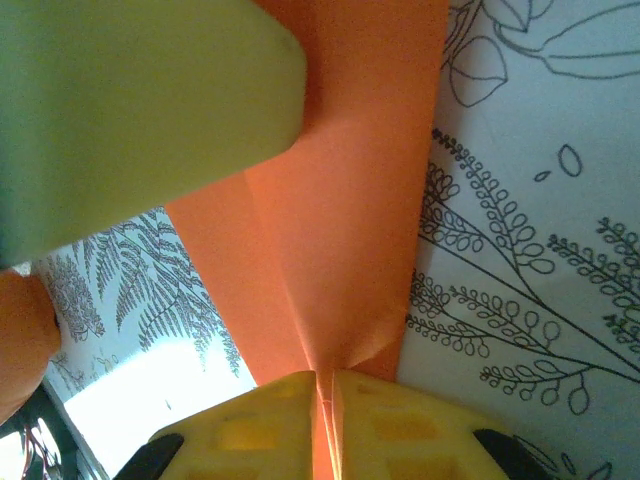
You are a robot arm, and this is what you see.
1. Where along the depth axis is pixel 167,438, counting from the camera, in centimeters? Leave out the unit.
6.2
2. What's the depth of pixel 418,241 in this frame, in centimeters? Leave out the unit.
7.2
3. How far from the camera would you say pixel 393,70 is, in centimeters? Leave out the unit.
6.5
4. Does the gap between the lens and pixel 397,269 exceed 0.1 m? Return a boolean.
false
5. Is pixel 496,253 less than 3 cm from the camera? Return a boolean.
false
